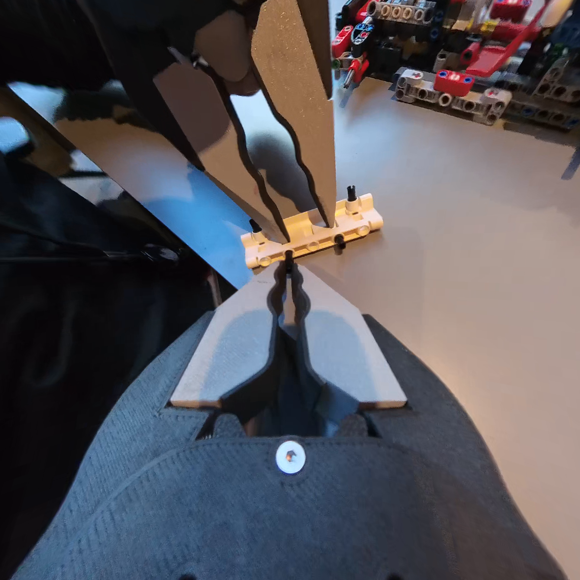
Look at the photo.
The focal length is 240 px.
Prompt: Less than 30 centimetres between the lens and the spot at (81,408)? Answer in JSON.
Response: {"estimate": true}

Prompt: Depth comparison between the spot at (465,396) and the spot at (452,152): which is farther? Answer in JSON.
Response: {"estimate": "spot at (452,152)"}

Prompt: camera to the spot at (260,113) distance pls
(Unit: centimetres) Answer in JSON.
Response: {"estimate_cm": 21.4}

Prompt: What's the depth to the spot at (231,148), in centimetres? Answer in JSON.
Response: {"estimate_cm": 12.3}

